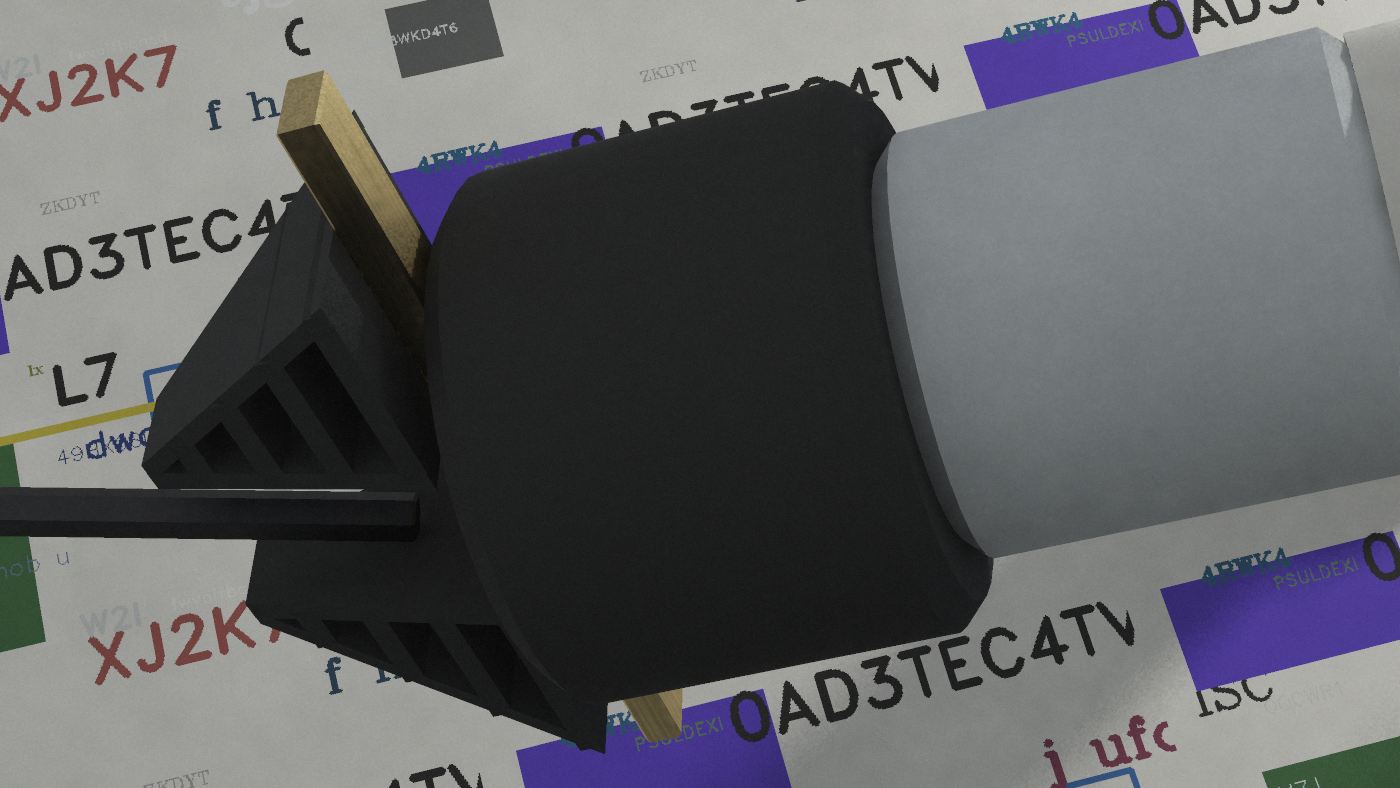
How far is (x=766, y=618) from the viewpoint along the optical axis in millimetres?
329

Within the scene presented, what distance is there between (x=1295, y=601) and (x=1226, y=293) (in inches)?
19.16

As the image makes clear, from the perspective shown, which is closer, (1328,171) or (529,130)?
(1328,171)

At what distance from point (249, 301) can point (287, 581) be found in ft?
0.173

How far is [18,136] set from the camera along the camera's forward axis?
33.01 inches

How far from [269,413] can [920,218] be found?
0.095 m

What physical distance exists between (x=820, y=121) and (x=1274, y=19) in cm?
57.2

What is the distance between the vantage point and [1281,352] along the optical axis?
0.308 metres

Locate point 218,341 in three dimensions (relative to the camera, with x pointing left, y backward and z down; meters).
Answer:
(0.066, -0.350, -0.007)

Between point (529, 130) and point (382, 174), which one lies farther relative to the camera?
point (529, 130)

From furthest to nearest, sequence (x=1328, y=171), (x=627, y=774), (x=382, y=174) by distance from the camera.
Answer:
(x=627, y=774) > (x=382, y=174) > (x=1328, y=171)

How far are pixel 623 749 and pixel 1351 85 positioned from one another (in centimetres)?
47.3

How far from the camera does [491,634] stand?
380 millimetres

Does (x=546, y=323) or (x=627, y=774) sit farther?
(x=627, y=774)

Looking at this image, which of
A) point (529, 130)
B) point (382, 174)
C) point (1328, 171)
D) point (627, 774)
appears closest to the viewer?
point (1328, 171)

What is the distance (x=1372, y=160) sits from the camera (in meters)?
0.307

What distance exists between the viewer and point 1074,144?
320mm

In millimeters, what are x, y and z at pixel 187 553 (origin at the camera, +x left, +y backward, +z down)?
(157, -777, 49)

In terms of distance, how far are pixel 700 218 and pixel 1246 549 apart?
19.45 inches

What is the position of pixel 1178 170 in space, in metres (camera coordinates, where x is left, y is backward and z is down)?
(-0.059, -0.312, -0.027)

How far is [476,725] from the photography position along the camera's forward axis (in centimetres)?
75.5

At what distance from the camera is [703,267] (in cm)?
31.8

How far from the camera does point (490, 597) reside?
1.090 feet
